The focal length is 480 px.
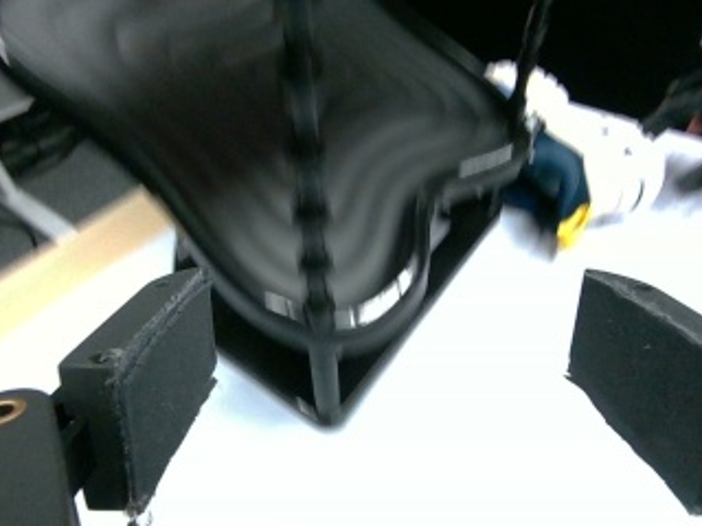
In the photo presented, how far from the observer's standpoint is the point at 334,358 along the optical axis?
26.8cm

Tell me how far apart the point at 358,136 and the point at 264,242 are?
112mm

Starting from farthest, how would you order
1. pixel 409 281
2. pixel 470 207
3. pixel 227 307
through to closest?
pixel 470 207 → pixel 227 307 → pixel 409 281

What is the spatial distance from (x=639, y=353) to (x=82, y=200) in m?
1.904

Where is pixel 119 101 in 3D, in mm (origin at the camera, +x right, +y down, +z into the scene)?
(-128, -89, 263)

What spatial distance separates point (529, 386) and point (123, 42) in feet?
1.136

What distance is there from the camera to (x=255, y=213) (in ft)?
0.877

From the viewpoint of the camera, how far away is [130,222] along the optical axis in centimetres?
47.1

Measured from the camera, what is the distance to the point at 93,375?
0.061 meters

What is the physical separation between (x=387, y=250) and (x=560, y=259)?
0.212 metres

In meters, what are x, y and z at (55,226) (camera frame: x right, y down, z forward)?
(-0.963, -0.118, 1.545)

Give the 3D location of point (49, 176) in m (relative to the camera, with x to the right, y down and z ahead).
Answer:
(-1.129, -0.324, 1.772)

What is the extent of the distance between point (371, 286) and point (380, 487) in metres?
0.129

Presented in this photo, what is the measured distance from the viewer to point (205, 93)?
0.950 feet

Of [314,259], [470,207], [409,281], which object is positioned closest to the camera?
[314,259]

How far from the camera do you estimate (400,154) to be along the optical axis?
0.332 m

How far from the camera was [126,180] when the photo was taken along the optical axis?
5.757ft

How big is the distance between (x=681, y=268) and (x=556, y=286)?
0.115m

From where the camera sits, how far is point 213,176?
266 mm

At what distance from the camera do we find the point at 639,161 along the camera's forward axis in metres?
0.398

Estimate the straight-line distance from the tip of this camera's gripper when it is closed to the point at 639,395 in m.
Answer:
0.054

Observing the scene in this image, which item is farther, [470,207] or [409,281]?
[470,207]

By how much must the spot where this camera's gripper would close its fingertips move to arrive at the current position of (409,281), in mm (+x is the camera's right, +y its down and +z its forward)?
(22, 3, 146)

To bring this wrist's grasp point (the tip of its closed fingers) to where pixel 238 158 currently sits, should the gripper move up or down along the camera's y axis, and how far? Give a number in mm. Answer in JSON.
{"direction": "up", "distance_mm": 68}

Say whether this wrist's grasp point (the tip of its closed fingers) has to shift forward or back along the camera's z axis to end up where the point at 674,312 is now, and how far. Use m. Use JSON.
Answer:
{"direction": "back", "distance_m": 0.041}

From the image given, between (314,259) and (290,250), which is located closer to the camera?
(314,259)
